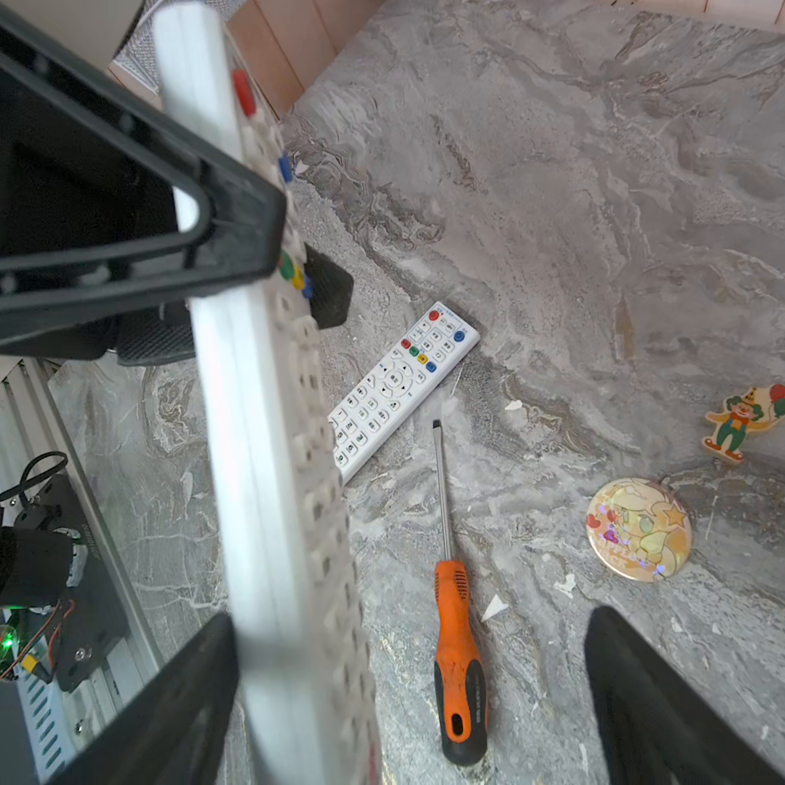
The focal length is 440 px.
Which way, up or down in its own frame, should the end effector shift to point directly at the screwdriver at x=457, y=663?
In the gripper's frame, pointing straight at the screwdriver at x=457, y=663 requires the gripper to move down.
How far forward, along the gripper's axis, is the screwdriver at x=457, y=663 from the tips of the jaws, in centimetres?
Approx. 9.9 cm.
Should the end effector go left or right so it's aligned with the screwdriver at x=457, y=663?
For the screwdriver at x=457, y=663, it's right.
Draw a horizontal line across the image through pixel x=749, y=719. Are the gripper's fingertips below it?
No.
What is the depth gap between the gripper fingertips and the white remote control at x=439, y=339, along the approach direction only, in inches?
About 10.6 in.
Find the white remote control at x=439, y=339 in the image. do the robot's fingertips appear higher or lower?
In the image, the robot's fingertips appear lower than the white remote control at x=439, y=339.
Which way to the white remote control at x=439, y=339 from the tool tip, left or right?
Pretty sure it's right.
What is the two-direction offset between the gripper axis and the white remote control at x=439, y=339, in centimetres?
It's 2.9 cm to the right and 4.0 cm down.
